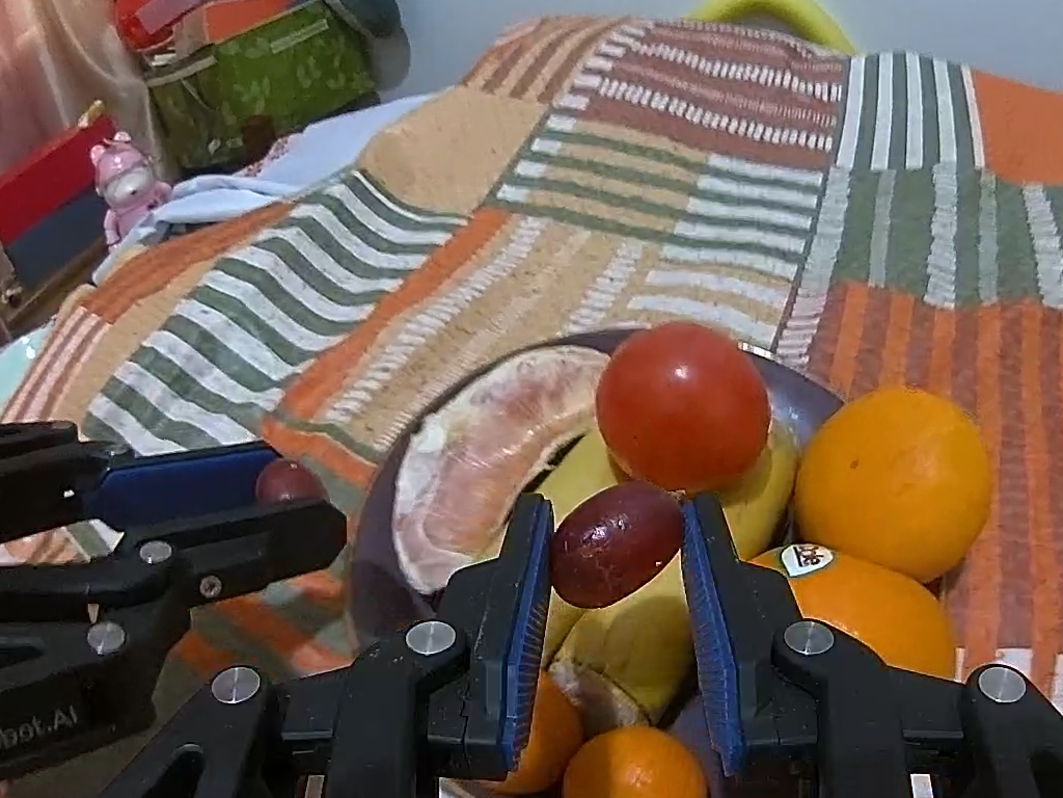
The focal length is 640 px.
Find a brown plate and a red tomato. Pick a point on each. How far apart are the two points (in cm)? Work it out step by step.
Brown plate: pixel (383, 604), depth ≈ 18.0 cm
Red tomato: pixel (683, 416), depth ≈ 16.5 cm
Difference in the image plane ≈ 10.7 cm
Depth difference = 18.0 - 16.5 = 1.5 cm
Total distance = √(difference in the image plane² + depth difference²) = √(10.7² + 1.5²) = 10.8 cm
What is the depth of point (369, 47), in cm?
143.5
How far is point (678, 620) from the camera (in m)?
0.158
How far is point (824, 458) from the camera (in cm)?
18.2
